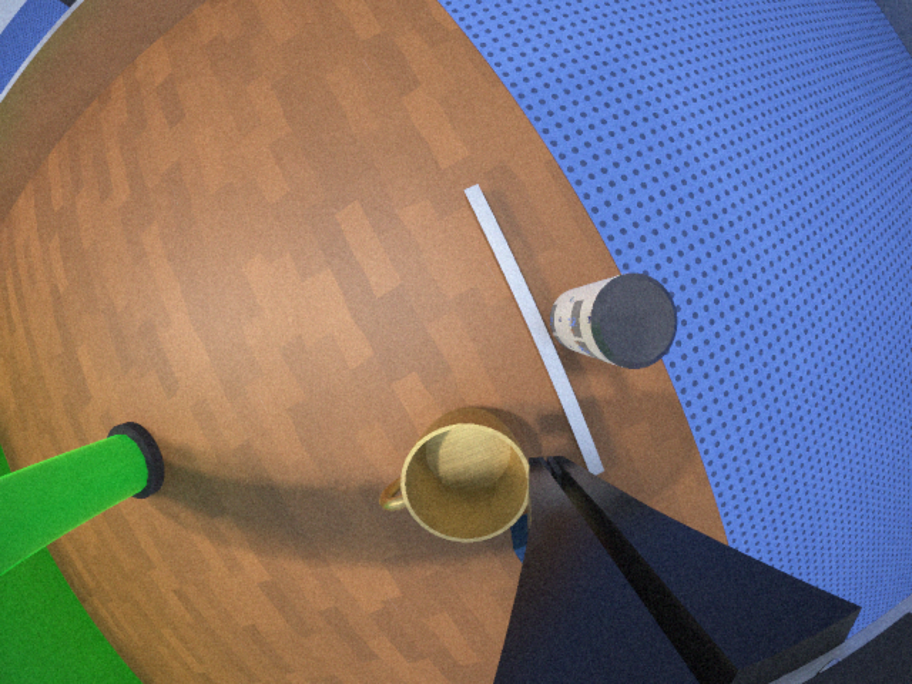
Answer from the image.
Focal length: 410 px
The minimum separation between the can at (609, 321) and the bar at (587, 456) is 0.6 cm.
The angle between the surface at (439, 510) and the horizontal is 86°.
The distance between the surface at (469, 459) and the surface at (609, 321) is 18.9 cm.
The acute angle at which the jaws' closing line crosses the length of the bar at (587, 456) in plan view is 67°.
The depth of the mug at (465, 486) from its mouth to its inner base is 7.5 cm.
